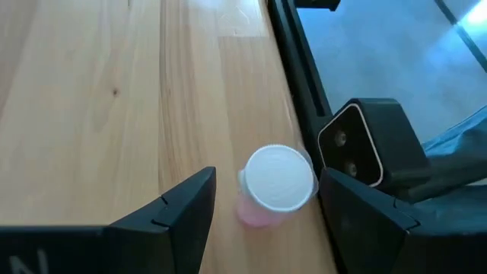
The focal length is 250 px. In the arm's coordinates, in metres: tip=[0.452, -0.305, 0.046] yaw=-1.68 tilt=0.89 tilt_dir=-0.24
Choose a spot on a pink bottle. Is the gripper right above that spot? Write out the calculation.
Pink bottle: at (275, 185)
Where the gripper would land: (268, 182)
Offset right in the image ≈ 0.000 m
Offset up in the image ≈ -0.007 m
Image right, in the arm's axes = (cos(yaw), sin(yaw)) = (cos(-1.68), sin(-1.68)) = (-0.109, -0.994)
Image up, in the arm's axes = (-sin(yaw), cos(yaw)) = (0.994, -0.109)
Move = offset right × image right + offset up × image up = 0.000 × (-0.109, -0.994) + (-0.007) × (0.994, -0.109) = (-0.007, 0.001) m
Target = tip + move = (0.452, -0.305) + (-0.007, 0.001) = (0.445, -0.304) m
Distance to move = √((-0.007)² + 0.001²) = 0.007 m
Lined up (within 0.02 m)? 0.007 < 0.02, so yes
